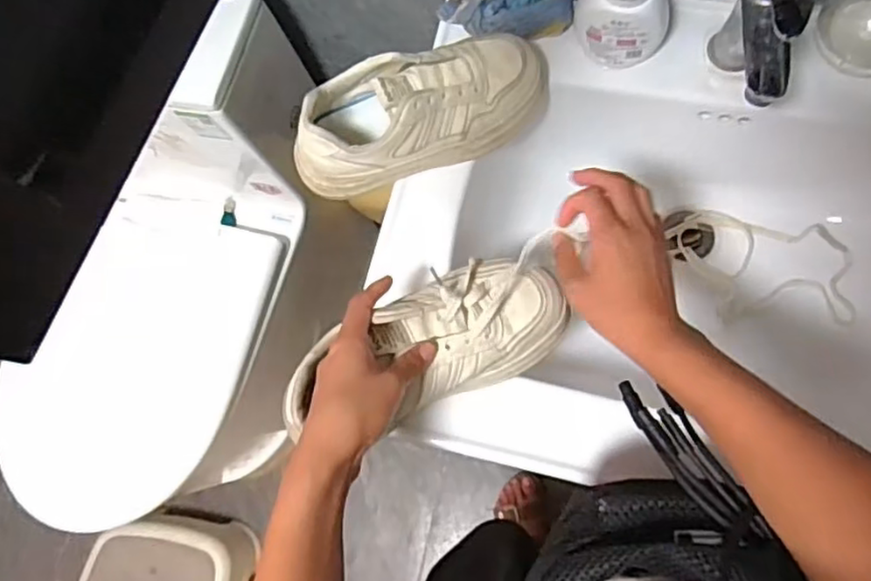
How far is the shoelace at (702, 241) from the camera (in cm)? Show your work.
Endpoints: (670, 253), (853, 260)
Real span ~ 19.5 cm
Span in pixels = sqrt((853 - 670)**2 + (260 - 253)**2) = 183 px
Focal length ~ 660 px
Depth = focal length * real span / span in pixels = 660 * 19.5 / 183 = 70.3 cm
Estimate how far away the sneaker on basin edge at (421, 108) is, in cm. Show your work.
Endpoints: (294, 151), (546, 66)
Real span ~ 24.2 cm
Span in pixels = sqrt((546 - 294)**2 + (151 - 66)**2) = 266 px
Depth = focal length * real span / span in pixels = 660 * 24.2 / 266 = 60.0 cm
